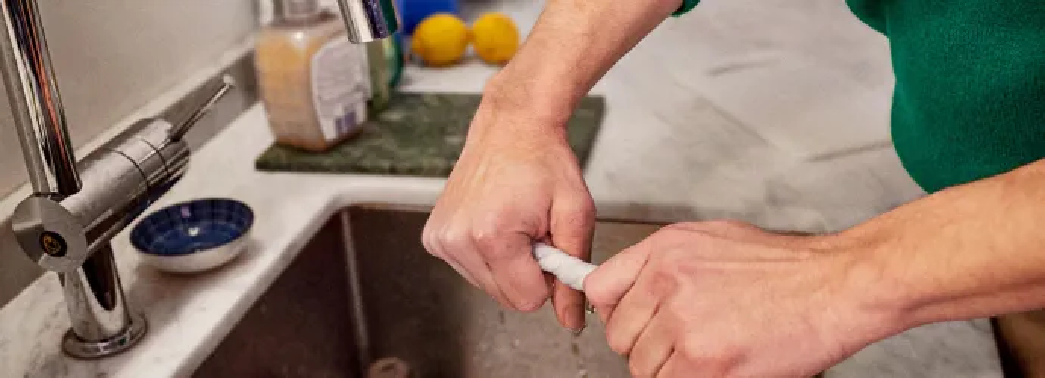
[request] Guess the length of the blue and white bowl at <194, 235>. (in metres) Use a full sentence.
[reply] The real-world length of the blue and white bowl at <194, 235> comes to approximately 0.1 metres.
[request] Distance of the blue and white bowl at <194, 235> from the lens? (in metres) Use a full sentence.
[reply] Along the camera's viewing axis, the blue and white bowl at <194, 235> is 1.2 metres out.
[request] The product label is how far from the camera? (in metres) Use a full sentence.
[reply] Looking through the camera, the product label is about 1.3 metres away.
